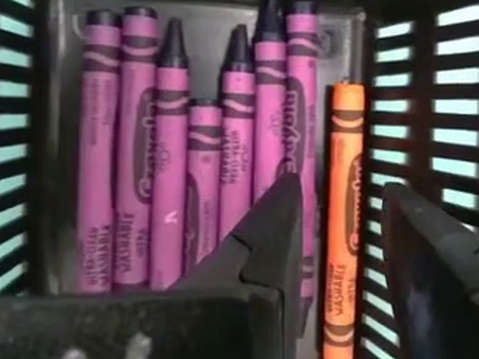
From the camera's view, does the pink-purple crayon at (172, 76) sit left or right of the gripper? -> left
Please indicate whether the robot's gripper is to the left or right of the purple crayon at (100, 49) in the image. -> right
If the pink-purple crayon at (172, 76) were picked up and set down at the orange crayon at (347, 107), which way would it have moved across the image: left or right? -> right
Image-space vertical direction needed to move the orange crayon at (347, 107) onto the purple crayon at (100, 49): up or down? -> up
